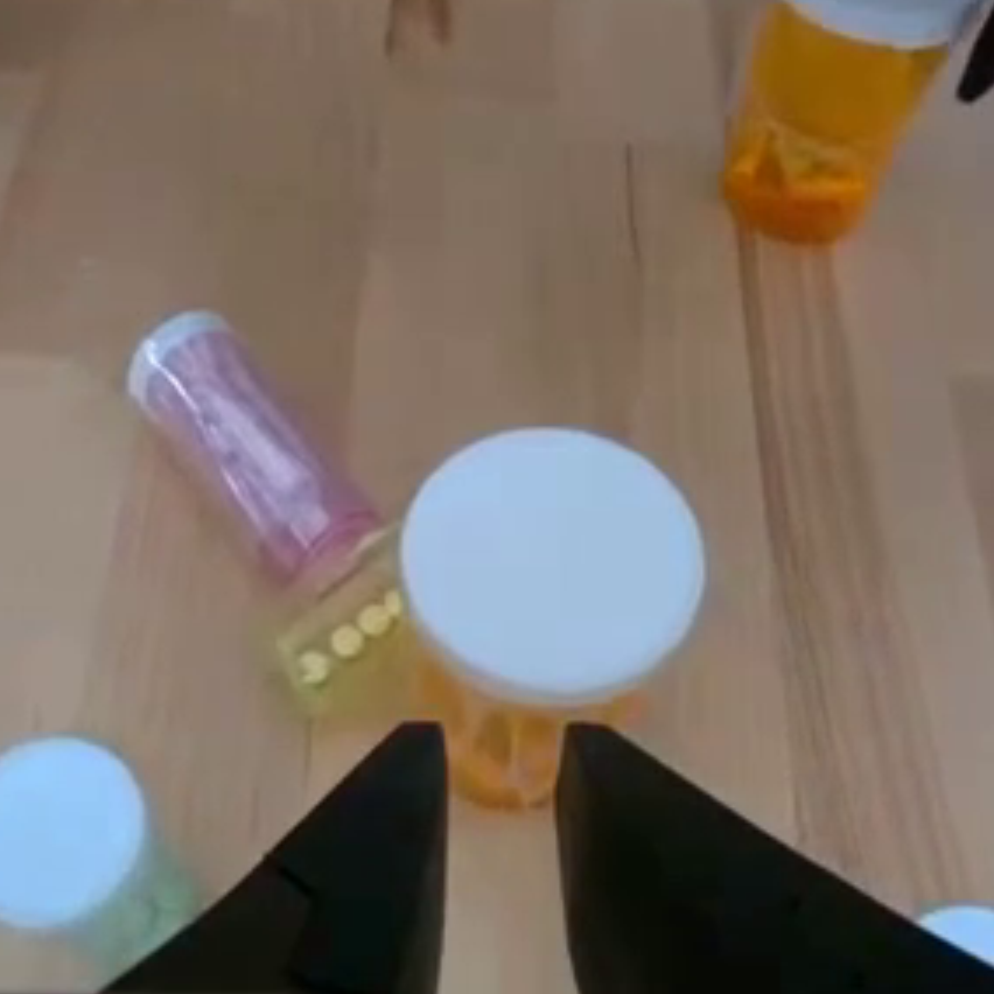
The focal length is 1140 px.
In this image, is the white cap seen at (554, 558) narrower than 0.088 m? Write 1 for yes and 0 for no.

1

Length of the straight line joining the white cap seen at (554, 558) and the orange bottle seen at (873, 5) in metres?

0.152

